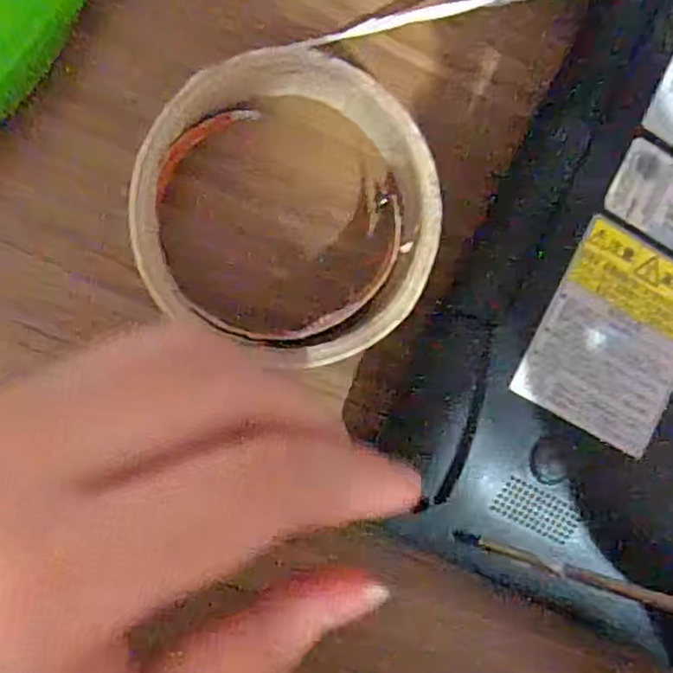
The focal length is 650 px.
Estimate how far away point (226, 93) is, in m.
0.176
